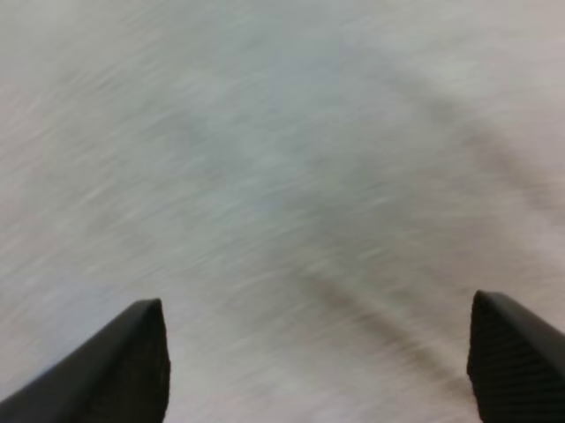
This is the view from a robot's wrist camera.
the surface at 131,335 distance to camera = 9.4 centimeters
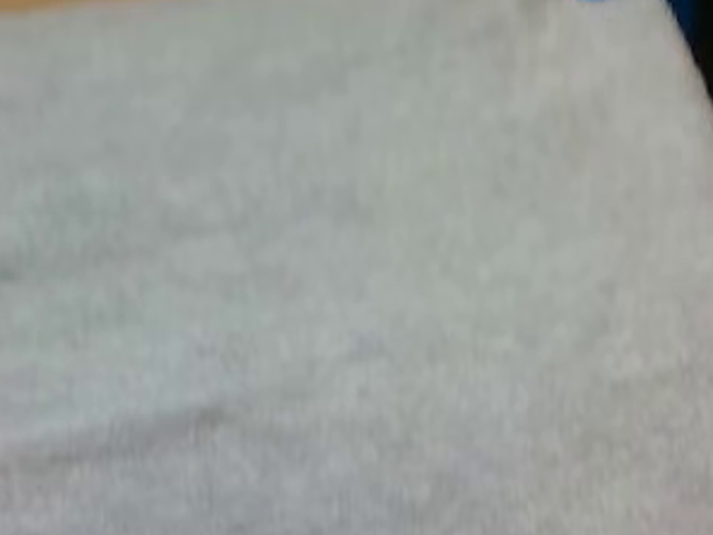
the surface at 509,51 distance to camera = 66.7 centimeters
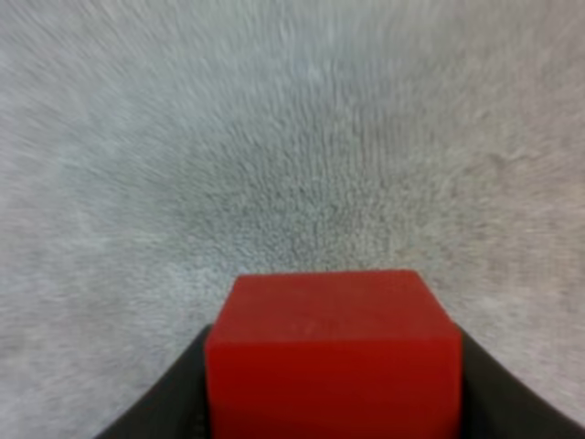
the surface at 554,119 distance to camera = 15.7 centimeters
